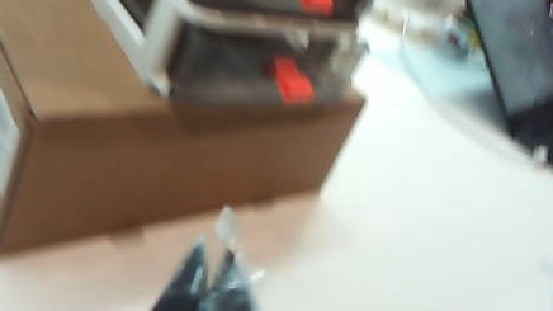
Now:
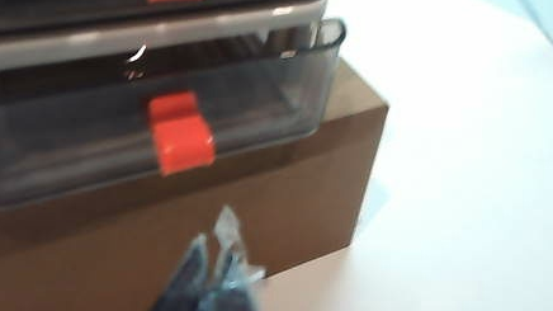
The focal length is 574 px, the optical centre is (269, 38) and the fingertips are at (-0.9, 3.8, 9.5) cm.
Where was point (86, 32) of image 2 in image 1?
[260, 18]
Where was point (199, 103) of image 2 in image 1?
[297, 70]
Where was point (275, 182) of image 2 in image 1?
[303, 135]
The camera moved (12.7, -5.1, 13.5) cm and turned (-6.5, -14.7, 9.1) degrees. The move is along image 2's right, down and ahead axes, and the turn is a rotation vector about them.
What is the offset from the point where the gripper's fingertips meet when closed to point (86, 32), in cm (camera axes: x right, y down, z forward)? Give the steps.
In image 1: (260, 18)
Lens distortion: small
Corrected for the turn = (260, 18) rotated by (6.5, 14.7, -9.1) degrees = (402, -60)
Disparity in x = 402 − 86 = 316 px
Pixels from centre = 402 − 269 = 133 px
Depth = (focal length × move right − pixels from centre × move ahead) ÷ disparity = (574 × 12.7 − 133 × 13.5) ÷ 316 = (7289.8 − 1795.5) ÷ 316 = 5494.3 ÷ 316 = 17.4 cm
Right of the camera = (x − centre x) × depth ÷ focal length = (86 − 269) × 17.4 ÷ 574 = -5.5 cm
Down from the camera = (y − centre y) × depth ÷ focal length = (32 − 38) × 17.4 ÷ 574 = -0.2 cm
Offset = (right, down, depth) − fingertips = (-5.5, -0.2, 17.4) − (-0.9, 3.8, 9.5) = (-4.6, -4.0, 7.9) cm
Between the fingers? no
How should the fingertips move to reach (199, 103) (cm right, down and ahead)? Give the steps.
In image 1: (297, 70)
Lens distortion: small
Corrected for the turn = (297, 70) rotated by (6.5, 14.7, -9.1) degrees = (449, -13)
Disparity in x = 449 − 199 = 250 px
Pixels from centre = 449 − 269 = 180 px
Depth = (focal length × move right − pixels from centre × move ahead) ÷ disparity = (574 × 12.7 − 180 × 13.5) ÷ 250 = (7289.8 − 2430) ÷ 250 = 4859.8 ÷ 250 = 19.4 cm
Right of the camera = (x − centre x) × depth ÷ focal length = (199 − 269) × 19.4 ÷ 574 = -2.4 cm
Down from the camera = (y − centre y) × depth ÷ focal length = (103 − 38) × 19.4 ÷ 574 = 2.2 cm
Offset = (right, down, depth) − fingertips = (-2.4, 2.2, 19.4) − (-0.9, 3.8, 9.5) = (-1.5, -1.6, 9.9) cm
Between the fingers? no
